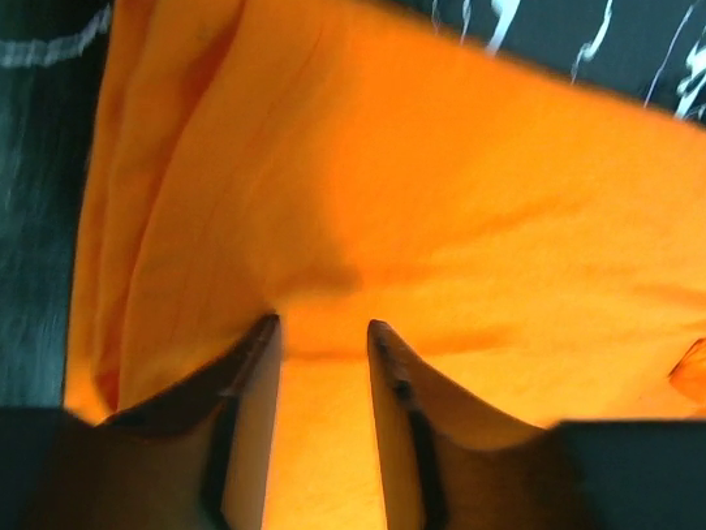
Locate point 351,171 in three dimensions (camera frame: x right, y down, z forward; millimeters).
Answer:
(-1, -23, 127)

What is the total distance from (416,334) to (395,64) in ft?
0.32

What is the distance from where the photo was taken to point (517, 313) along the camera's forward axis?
20.4 centimetres

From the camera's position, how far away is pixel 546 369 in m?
0.25

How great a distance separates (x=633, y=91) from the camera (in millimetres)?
163

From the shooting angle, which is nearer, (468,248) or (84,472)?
(84,472)

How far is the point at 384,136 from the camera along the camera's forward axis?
12.5 centimetres

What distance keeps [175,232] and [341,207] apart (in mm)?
43

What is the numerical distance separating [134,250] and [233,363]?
0.04 metres

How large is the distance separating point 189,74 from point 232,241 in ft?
0.13

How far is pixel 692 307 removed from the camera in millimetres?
287

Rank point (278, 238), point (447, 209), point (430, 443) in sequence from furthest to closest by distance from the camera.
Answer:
point (447, 209) > point (278, 238) > point (430, 443)

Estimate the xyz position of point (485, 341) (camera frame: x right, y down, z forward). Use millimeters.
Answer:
(53, 31, 207)

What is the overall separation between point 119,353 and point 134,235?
1.30 inches

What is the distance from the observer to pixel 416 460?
0.08 metres

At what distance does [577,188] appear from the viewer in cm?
17.3

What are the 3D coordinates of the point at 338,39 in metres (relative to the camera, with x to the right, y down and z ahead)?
(-0.003, -0.047, 0.105)

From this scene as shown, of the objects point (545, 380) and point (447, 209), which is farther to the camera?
point (545, 380)

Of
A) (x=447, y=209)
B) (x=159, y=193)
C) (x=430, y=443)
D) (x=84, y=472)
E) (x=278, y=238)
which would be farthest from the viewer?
(x=447, y=209)

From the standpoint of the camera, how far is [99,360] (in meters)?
0.12

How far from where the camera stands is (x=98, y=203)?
10.5 centimetres

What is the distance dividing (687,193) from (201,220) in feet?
0.64

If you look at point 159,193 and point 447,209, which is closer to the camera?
point 159,193
